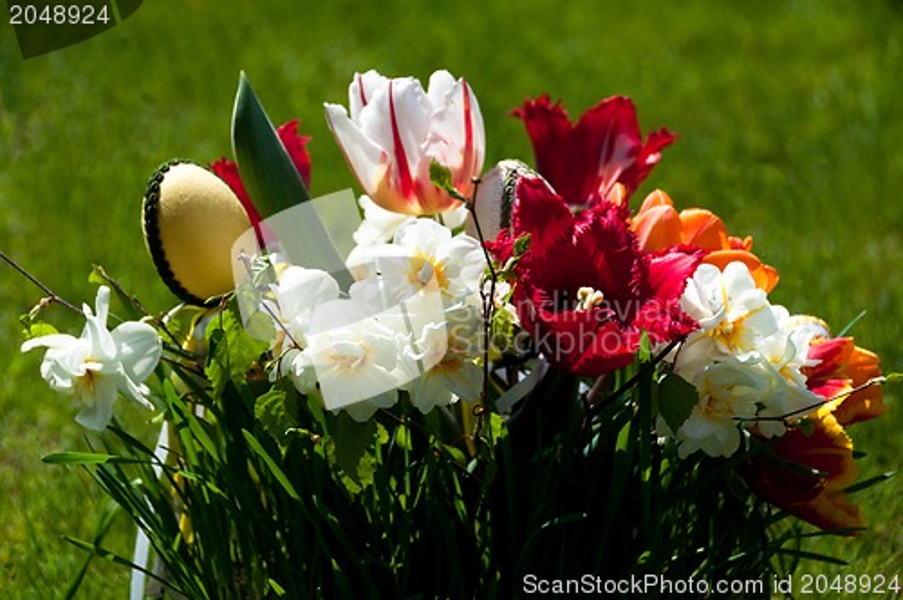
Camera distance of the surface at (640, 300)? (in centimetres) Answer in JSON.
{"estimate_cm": 89.0}
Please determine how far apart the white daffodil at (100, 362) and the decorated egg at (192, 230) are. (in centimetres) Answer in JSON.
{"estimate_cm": 11.2}
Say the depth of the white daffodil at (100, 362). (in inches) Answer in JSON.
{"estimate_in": 34.3}
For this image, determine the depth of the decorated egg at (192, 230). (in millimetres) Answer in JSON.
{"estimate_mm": 967}
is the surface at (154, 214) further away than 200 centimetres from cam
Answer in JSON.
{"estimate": false}
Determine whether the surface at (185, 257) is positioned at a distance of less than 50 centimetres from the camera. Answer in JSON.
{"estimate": false}
